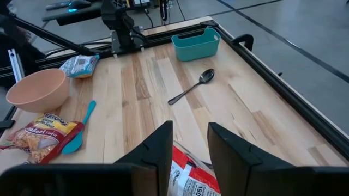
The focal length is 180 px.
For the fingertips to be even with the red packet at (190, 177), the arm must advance 2.8 in.
